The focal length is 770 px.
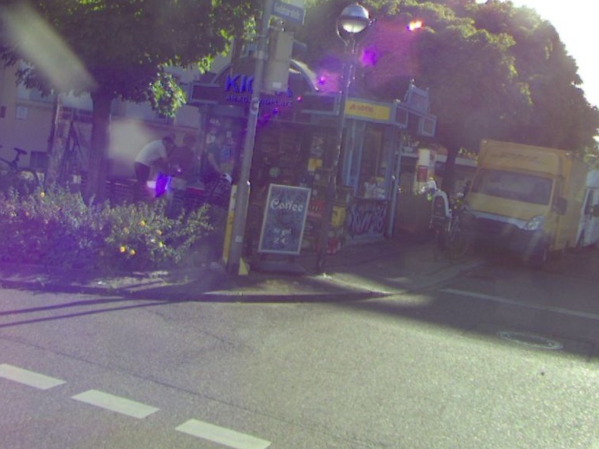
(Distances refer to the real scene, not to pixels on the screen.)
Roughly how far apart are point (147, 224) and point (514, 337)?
4.43 metres

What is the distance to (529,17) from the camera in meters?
27.4

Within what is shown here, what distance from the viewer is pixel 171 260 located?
9.45 meters

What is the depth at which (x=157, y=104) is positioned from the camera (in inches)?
392

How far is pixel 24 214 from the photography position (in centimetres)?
882

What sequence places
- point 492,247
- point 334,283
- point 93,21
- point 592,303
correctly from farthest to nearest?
1. point 492,247
2. point 592,303
3. point 334,283
4. point 93,21

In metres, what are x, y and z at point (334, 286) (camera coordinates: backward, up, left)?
(-10.63, -0.78, -0.43)

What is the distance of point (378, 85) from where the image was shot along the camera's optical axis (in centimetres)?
1915

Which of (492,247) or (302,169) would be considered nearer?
(302,169)

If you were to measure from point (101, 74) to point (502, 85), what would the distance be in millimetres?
13400

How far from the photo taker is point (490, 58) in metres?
19.5

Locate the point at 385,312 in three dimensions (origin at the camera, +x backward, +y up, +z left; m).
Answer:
(-9.57, -1.00, -0.99)

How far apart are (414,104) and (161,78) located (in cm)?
686

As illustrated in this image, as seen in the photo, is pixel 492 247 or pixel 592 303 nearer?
pixel 592 303

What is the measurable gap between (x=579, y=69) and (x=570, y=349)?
22537 millimetres

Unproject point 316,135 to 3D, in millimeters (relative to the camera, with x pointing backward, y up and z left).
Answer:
(-15406, 1715, -315)

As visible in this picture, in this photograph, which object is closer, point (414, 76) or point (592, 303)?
point (592, 303)

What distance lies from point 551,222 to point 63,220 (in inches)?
494

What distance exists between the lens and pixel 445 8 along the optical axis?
84.0 feet

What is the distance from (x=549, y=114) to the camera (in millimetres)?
24683

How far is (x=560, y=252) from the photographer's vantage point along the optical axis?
2136 centimetres

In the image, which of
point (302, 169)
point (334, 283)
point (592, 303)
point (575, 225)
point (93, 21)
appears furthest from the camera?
point (575, 225)

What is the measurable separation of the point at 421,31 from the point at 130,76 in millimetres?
11736
